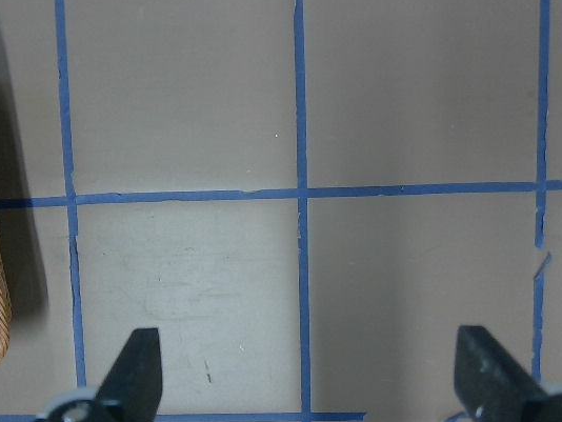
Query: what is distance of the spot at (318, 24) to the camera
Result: 482 mm
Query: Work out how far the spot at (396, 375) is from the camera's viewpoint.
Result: 510 mm
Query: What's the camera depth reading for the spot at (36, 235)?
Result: 502 mm
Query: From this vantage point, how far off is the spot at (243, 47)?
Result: 485 mm
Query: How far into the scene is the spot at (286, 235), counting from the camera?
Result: 499 mm
